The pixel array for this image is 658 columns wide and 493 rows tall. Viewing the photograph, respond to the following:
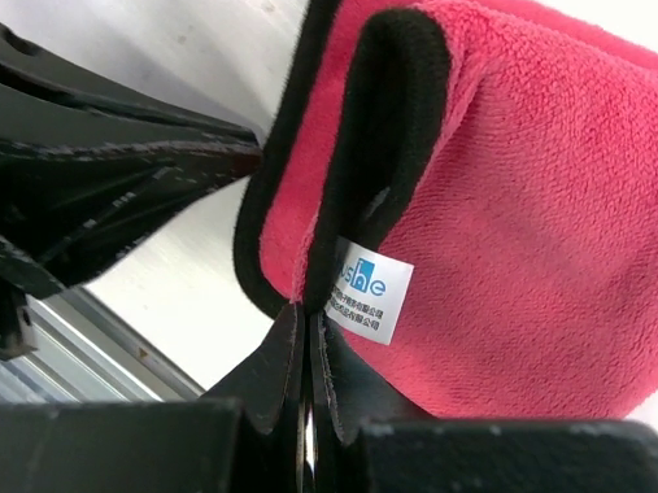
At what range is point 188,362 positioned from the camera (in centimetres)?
25.1

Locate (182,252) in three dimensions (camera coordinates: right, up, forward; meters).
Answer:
(-0.065, -0.003, 0.223)

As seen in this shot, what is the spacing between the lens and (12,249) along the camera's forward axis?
0.13 metres

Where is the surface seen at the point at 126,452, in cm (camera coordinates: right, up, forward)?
(-1.3, -1.3, 3.1)

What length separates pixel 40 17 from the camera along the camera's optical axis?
0.20m

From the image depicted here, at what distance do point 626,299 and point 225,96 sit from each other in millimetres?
146

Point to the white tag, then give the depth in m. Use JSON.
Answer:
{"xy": [370, 287], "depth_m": 0.121}

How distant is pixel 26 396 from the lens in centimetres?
29.6

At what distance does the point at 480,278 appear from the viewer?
0.13 m

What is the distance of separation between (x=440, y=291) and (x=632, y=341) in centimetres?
5.9

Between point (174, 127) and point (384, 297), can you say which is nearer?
point (384, 297)

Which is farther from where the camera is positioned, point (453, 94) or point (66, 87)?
point (66, 87)

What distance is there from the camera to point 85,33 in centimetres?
19.3

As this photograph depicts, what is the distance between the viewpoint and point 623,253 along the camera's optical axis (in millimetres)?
132

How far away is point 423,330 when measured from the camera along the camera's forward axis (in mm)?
137

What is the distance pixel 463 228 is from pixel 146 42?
5.45 inches

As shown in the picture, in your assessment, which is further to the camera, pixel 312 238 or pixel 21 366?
pixel 21 366

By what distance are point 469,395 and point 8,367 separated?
27.3 cm
